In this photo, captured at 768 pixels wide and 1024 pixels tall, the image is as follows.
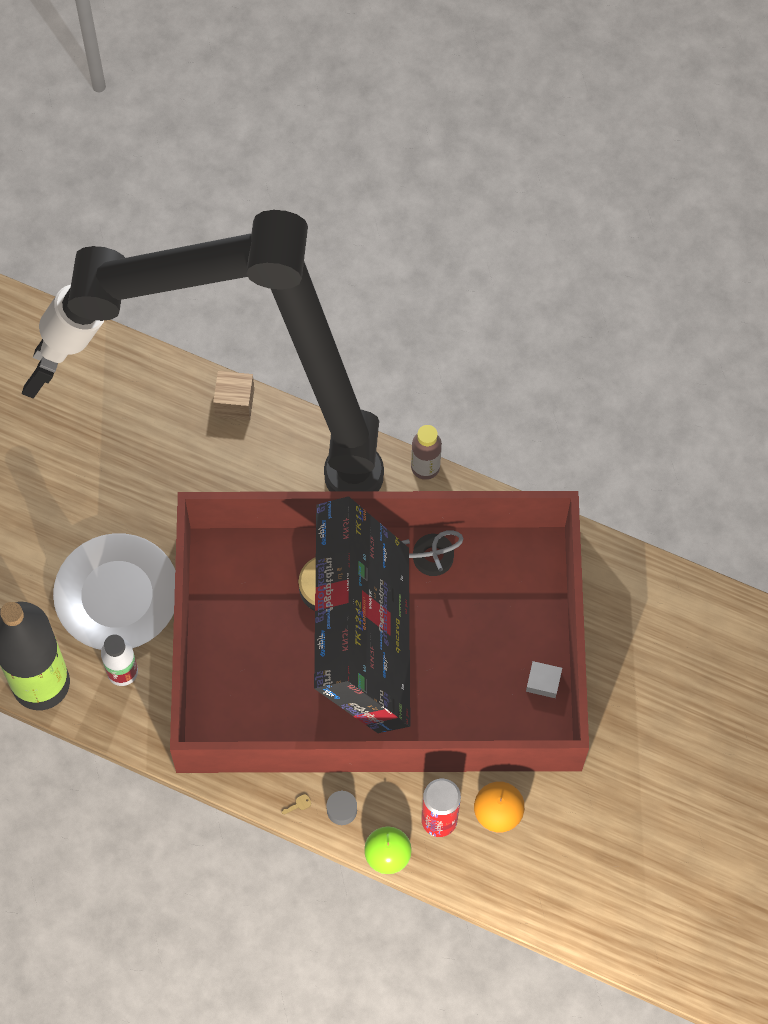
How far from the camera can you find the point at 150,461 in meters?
3.594

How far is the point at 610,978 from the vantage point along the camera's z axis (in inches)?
129.64

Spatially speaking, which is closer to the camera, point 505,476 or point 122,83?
point 505,476

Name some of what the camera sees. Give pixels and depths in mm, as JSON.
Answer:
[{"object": "bottle", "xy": [119, 660], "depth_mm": 3365}, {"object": "block", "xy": [544, 679], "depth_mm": 3436}]

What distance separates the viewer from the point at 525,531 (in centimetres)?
355.0

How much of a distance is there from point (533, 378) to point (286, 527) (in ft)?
3.752

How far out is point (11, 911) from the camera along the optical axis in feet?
13.610

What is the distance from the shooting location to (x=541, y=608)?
137.90 inches

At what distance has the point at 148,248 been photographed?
4665 millimetres

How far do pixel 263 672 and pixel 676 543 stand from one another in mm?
1234

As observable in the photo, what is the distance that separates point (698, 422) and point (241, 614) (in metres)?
1.367

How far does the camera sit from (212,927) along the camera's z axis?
414.0 cm

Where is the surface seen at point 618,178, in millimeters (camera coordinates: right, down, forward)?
(482, -686, 4735)

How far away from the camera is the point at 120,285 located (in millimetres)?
3056

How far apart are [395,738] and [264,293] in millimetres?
1456

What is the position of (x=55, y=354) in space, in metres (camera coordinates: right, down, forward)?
(-0.460, -0.221, 3.227)

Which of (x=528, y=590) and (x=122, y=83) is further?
(x=122, y=83)

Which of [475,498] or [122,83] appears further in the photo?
[122,83]
